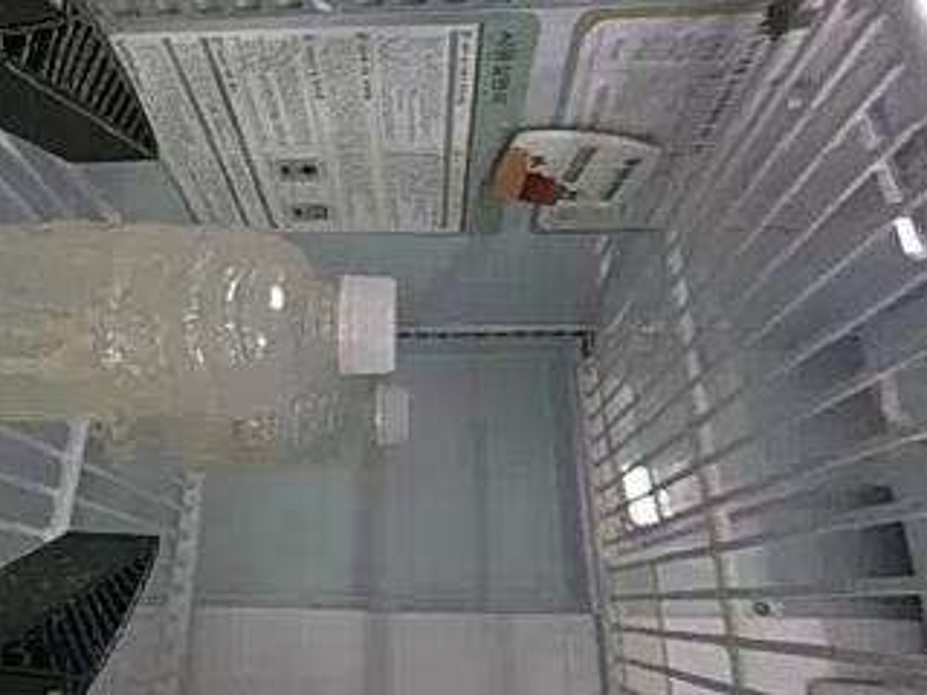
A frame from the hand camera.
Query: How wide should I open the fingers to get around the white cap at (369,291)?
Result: 0.017 metres
